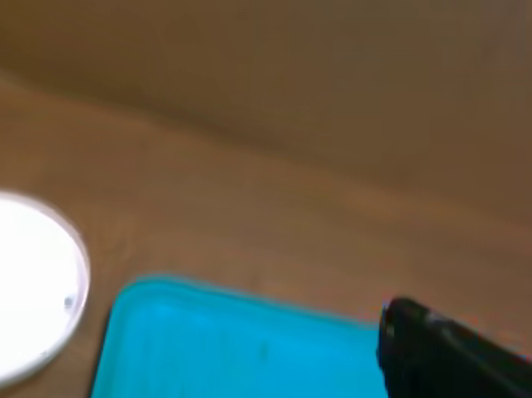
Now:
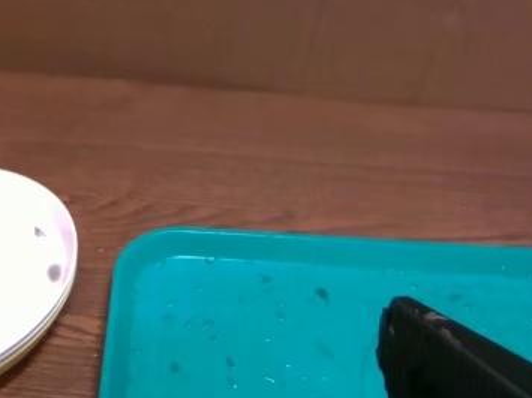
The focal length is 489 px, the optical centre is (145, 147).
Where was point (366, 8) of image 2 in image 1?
[363, 99]
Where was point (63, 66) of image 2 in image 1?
[94, 95]
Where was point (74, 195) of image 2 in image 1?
[89, 231]
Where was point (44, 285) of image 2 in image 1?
[58, 313]
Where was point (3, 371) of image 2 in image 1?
[23, 377]
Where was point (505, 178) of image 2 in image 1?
[443, 272]
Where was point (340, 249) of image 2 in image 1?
[288, 319]
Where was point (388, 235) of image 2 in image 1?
[331, 310]
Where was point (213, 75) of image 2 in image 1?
[222, 127]
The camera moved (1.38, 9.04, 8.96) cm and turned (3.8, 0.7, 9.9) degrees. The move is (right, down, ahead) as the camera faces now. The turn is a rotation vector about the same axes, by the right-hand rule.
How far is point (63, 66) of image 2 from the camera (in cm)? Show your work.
Same point in image 1: (94, 95)
Lens distortion: small
Corrected for the turn = (94, 95) rotated by (-3.8, -0.7, -9.9) degrees = (83, 137)
Shift in y = 137 − 66 = 71 px
Pixels from centre = 137 − 147 = -10 px
Depth = (focal length × move down − pixels from centre × move ahead) / shift = (489 × 9.04 − (-10) × 8.96) / 71 = (4420.56 − (-89.6)) / 71 = 4510.16 / 71 = 63.5 cm
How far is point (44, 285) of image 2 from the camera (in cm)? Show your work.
Same point in image 1: (58, 313)
Lens distortion: small
Corrected for the turn = (58, 313) rotated by (-3.8, -0.7, -9.9) degrees = (83, 364)
Shift in y = 364 − 285 = 79 px
Pixels from centre = 364 − 147 = 217 px
Depth = (focal length × move down − pixels from centre × move ahead) / shift = (489 × 9.04 − 217 × 8.96) / 79 = (4420.56 − 1944.32) / 79 = 2476.24 / 79 = 31.3 cm
